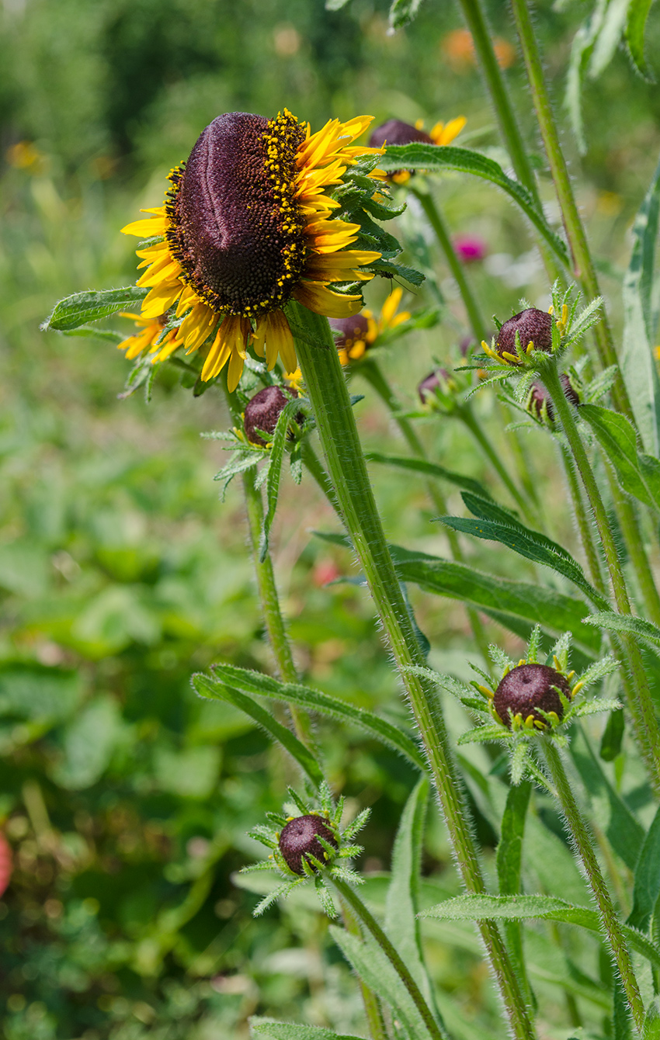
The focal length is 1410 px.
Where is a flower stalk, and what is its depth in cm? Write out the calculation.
Location: (595, 881)
Endpoints: (547, 740), (641, 1033)
Apparent size = √((641 - 547)² + (1033 - 740)²) = 308 px
Physical size ≈ 5.5 cm
Distance from the camera = focal length · physical size / apparent size = 1410 · 5.5 / 308 = 25.2 cm
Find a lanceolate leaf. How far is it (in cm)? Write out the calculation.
Location: (306, 702)
Endpoints: (194, 675), (422, 756)
Apparent size = √((422 - 194)² + (756 - 675)²) = 242 px
Physical size ≈ 4.7 cm
Distance from the camera = focal length · physical size / apparent size = 1410 · 4.7 / 242 = 27.4 cm
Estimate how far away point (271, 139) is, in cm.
23.8
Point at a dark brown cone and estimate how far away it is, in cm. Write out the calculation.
Location: (230, 216)
Endpoints: (226, 115), (237, 312)
Apparent size = √((237 - 226)² + (312 - 115)²) = 197 px
Physical size ≈ 3.3 cm
Distance from the camera = focal length · physical size / apparent size = 1410 · 3.3 / 197 = 23.6 cm
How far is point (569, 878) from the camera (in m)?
0.35
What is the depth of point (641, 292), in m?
0.32
